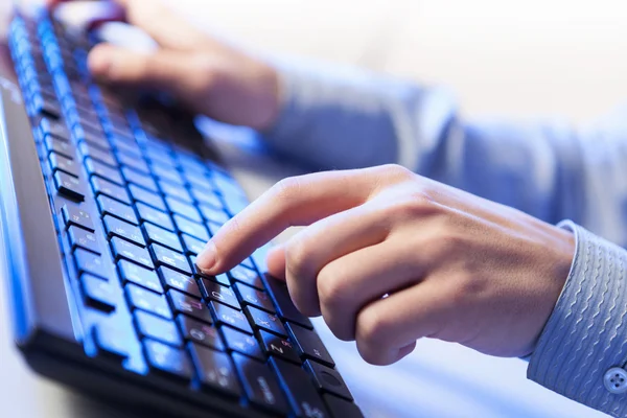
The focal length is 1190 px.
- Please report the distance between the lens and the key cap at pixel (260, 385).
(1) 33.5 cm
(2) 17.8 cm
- (1)
